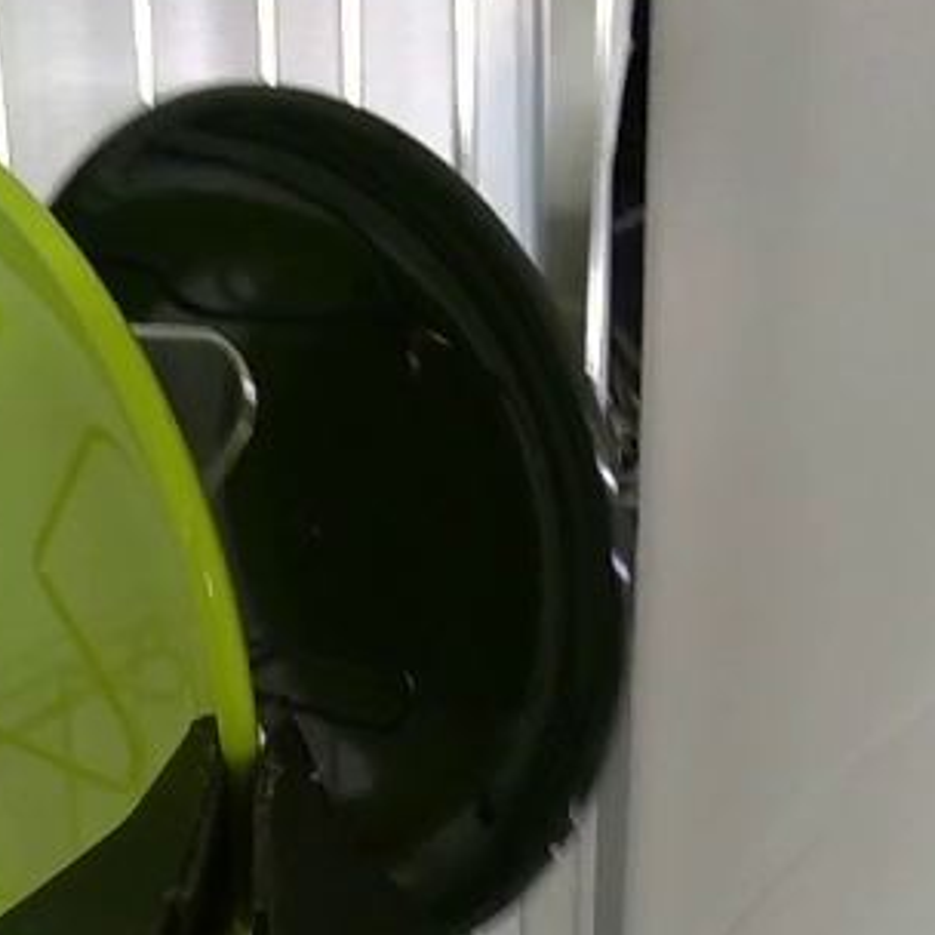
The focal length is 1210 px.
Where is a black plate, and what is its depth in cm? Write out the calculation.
Location: (416, 512)
Edges: (234, 87), (553, 844)
Apparent size = sqrt((553 - 234)^2 + (844 - 87)^2) = 821 px
Real size: about 12.3 cm
Distance = focal length * real size / apparent size = 1210 * 12.3 / 821 = 18.1 cm
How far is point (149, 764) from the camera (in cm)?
17.7
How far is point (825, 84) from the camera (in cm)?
31.7
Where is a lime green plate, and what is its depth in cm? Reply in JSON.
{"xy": [35, 610], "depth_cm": 19.0}
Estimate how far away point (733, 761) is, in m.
0.391
